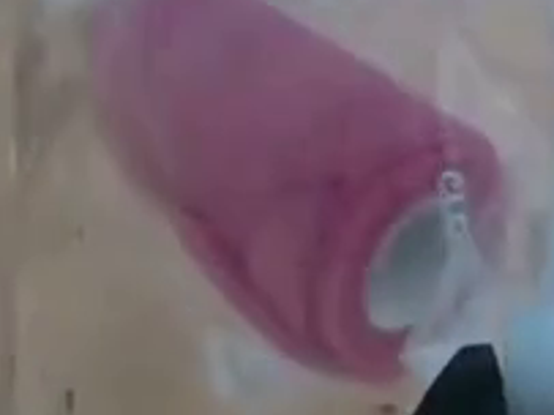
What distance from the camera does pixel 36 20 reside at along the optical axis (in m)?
0.30

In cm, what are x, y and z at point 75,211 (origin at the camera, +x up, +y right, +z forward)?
(-0.1, -5.2, 24.9)

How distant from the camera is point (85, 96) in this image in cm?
27.7

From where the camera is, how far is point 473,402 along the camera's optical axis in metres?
0.09

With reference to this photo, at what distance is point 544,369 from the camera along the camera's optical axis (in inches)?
3.52

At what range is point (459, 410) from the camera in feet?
0.28

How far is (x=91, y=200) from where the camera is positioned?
25.2cm

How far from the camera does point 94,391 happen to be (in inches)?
8.46

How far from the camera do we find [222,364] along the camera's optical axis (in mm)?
221

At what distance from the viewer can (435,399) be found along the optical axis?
0.288 ft

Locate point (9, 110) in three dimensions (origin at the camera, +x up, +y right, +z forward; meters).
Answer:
(0.027, -0.074, 0.272)
